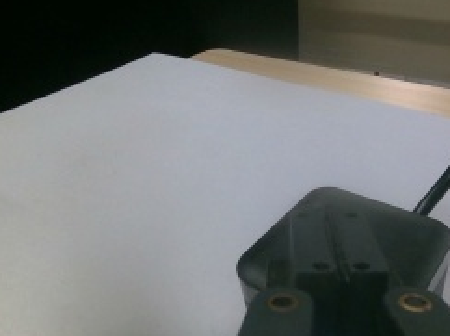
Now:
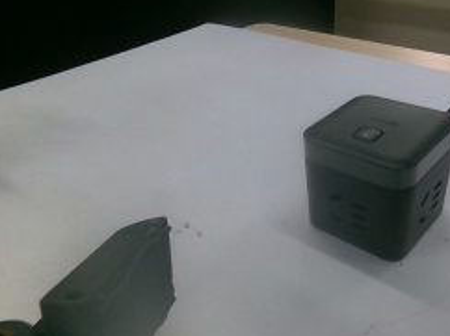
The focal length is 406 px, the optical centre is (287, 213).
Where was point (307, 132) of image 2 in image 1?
[243, 263]
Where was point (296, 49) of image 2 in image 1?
[250, 85]
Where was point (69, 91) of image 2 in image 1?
out of view
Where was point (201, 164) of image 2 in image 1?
[126, 260]
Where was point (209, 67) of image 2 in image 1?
[149, 112]
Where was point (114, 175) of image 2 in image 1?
[13, 281]
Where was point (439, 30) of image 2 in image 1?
[405, 39]
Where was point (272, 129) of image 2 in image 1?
[218, 201]
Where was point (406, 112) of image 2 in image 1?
[380, 221]
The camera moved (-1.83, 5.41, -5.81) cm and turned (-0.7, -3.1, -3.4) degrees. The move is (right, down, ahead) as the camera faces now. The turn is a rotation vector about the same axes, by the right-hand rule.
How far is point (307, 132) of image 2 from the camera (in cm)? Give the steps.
In image 1: (243, 263)
Lens distortion: small
With the camera's turn undone = (243, 263) rotated by (0.7, 3.1, 3.4) degrees = (262, 256)
Shift in y = 256 − 132 = 124 px
Pixels from centre = 256 − 213 = 43 px
Depth = (focal length × move down − pixels from centre × move ahead) ÷ shift = (406 × 5.41 − 43 × (-5.81)) ÷ 124 = (2196.46 − (-249.83)) ÷ 124 = 2446.29 ÷ 124 = 19.7 cm
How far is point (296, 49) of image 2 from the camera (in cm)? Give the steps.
In image 1: (250, 85)
Lens distortion: small
With the camera's turn undone = (250, 85) rotated by (0.7, 3.1, 3.4) degrees = (280, 79)
Shift in y = 79 − 49 = 30 px
Pixels from centre = 79 − 213 = -134 px
Depth = (focal length × move down − pixels from centre × move ahead) ÷ shift = (406 × 5.41 − (-134) × (-5.81)) ÷ 30 = (2196.46 − 778.54) ÷ 30 = 1417.92 ÷ 30 = 47.3 cm
